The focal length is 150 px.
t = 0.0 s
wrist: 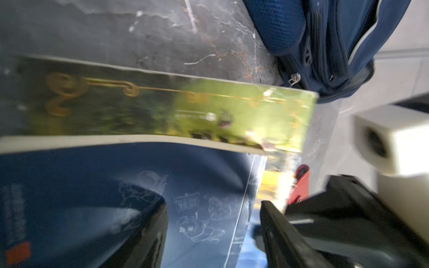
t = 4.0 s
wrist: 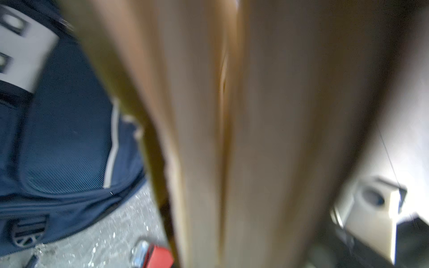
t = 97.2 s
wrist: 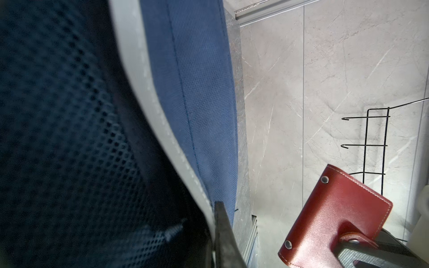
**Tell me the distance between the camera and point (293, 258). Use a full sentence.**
Measured from the camera, point (293, 258) is 15.4 cm away.

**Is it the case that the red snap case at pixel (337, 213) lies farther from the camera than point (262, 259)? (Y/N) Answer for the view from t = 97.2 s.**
N

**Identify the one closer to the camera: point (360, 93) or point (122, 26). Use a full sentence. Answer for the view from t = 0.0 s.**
Of point (122, 26) and point (360, 93), the one nearer the lens is point (122, 26).

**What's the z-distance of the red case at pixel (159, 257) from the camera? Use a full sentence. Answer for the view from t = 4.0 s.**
The distance between the lens and the red case at pixel (159, 257) is 35.6 cm.

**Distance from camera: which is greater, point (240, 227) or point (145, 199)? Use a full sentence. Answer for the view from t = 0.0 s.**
Of point (240, 227) and point (145, 199), the camera is farther from point (240, 227).

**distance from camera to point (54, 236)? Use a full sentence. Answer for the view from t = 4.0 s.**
Point (54, 236) is at a depth of 20.1 cm.

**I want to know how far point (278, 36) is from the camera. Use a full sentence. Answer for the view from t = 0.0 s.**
The distance between the camera and point (278, 36) comes out to 14.9 cm.

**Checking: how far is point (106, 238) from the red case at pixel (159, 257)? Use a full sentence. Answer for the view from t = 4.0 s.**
The estimated distance from the red case at pixel (159, 257) to point (106, 238) is 13.6 cm.

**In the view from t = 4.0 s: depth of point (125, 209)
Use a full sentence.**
The distance between the camera and point (125, 209) comes out to 33.5 cm.

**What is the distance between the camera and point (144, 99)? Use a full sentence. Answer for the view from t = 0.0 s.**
Point (144, 99) sits 8.5 cm from the camera.

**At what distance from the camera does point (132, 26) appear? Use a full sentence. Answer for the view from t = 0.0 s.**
Measured from the camera, point (132, 26) is 8.1 cm away.

